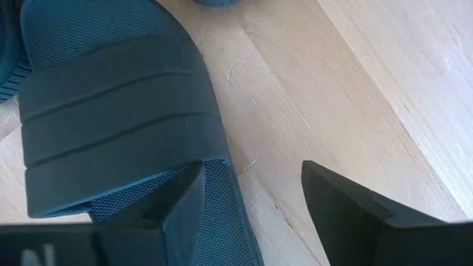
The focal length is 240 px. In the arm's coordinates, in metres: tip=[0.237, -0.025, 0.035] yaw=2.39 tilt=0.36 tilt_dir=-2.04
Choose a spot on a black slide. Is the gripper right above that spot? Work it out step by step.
Black slide: pixel (118, 118)
Going straight down, the gripper lands at: (261, 161)
Offset right in the image ≈ -0.070 m
Offset up in the image ≈ 0.026 m
Image right, in the arm's axes = (cos(yaw), sin(yaw)) = (cos(2.39), sin(2.39)) = (-0.731, 0.683)
Image up, in the arm's axes = (-sin(yaw), cos(yaw)) = (-0.683, -0.731)
Move = offset right × image right + offset up × image up = -0.070 × (-0.731, 0.683) + 0.026 × (-0.683, -0.731) = (0.033, -0.067) m
Target = tip + move = (0.237, -0.025) + (0.033, -0.067) = (0.270, -0.092) m
Length of the move = √(0.033² + (-0.067)²) = 0.075 m
Lined up (within 0.02 m)? 0.075 ≥ 0.02, so no
